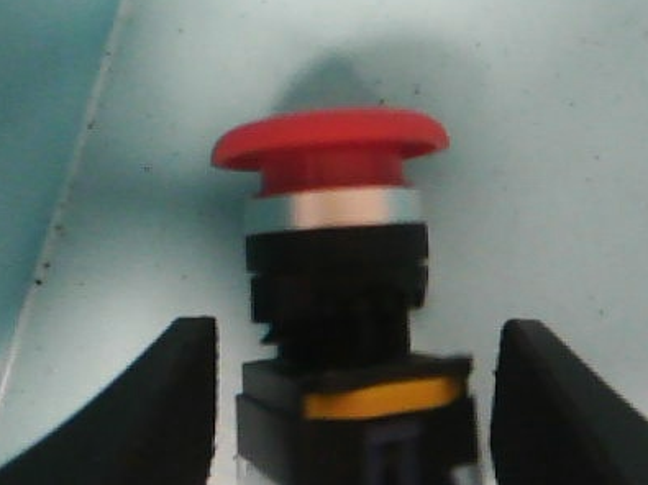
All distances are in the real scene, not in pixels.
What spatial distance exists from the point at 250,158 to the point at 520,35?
0.063 metres

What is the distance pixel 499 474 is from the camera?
4.48 inches

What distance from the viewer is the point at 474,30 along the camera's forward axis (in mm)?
155

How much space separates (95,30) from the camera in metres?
0.148

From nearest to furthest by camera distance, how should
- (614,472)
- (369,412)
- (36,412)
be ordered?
(614,472)
(369,412)
(36,412)

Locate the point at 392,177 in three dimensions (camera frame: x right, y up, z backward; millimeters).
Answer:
(11, 11, -131)

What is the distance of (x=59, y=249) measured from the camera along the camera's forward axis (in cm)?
15.9

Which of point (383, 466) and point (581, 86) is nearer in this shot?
point (383, 466)

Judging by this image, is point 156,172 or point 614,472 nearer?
point 614,472

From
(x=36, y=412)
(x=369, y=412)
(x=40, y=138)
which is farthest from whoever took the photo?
(x=36, y=412)

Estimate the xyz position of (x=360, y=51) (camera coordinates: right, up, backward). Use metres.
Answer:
(0.007, 0.037, -0.156)

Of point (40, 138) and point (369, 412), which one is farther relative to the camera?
point (40, 138)

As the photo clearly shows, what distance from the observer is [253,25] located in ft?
0.514

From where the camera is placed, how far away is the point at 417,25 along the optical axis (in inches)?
6.11

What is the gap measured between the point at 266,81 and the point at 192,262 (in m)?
0.038

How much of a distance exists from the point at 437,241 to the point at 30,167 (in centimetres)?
7.5

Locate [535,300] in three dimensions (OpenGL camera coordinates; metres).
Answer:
(0.041, -0.011, -0.157)

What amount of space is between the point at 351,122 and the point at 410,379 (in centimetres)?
3.9

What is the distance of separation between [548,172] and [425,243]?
0.118 feet

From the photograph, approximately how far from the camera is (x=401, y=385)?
11.6 cm

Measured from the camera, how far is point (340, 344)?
4.91 inches

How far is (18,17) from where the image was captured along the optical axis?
0.401ft

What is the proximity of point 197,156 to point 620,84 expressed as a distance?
8.4 cm
